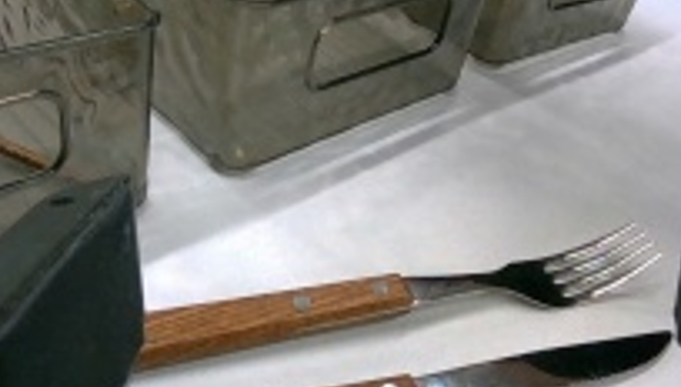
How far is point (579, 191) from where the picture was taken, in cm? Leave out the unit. 32.6
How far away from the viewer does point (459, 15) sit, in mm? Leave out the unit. 332
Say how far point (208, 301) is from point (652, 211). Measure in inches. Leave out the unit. 8.2
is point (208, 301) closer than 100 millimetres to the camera no
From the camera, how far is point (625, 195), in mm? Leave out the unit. 330
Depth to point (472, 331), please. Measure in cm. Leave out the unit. 24.9
